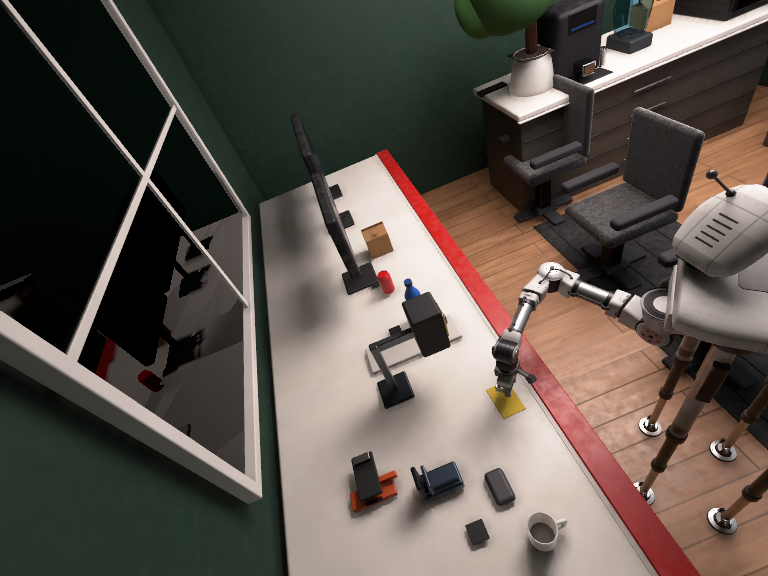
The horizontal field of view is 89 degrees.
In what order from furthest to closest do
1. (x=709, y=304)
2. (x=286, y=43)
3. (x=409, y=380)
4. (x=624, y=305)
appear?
(x=286, y=43)
(x=409, y=380)
(x=624, y=305)
(x=709, y=304)

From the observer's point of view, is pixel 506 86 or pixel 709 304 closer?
pixel 709 304

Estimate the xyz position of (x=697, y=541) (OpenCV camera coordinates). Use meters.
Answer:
(1.295, 1.047, 1.624)

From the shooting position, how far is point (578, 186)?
238.6 centimetres

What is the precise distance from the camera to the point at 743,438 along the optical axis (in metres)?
1.819

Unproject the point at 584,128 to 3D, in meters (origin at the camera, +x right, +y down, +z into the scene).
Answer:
(1.340, -1.066, 2.627)

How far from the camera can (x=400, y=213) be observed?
8.078 feet

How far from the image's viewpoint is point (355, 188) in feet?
9.304

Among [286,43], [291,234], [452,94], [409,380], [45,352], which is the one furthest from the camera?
[452,94]

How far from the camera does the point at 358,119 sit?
3322 mm

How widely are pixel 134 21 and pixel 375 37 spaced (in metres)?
1.608

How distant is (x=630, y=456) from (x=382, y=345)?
4.708ft

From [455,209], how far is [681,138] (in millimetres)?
1866

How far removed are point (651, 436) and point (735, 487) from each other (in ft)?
1.106

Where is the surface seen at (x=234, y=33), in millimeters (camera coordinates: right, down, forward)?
(-1036, -1764, 2726)

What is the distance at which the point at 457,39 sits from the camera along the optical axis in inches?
123.44

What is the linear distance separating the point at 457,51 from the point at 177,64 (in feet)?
6.875

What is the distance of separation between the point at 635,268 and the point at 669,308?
1771 millimetres

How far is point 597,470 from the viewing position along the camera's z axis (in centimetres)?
120.6

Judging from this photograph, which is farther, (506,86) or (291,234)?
(506,86)

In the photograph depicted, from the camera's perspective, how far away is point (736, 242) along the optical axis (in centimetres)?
88.3

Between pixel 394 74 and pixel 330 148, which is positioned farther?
pixel 330 148

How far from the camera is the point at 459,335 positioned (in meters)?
1.681
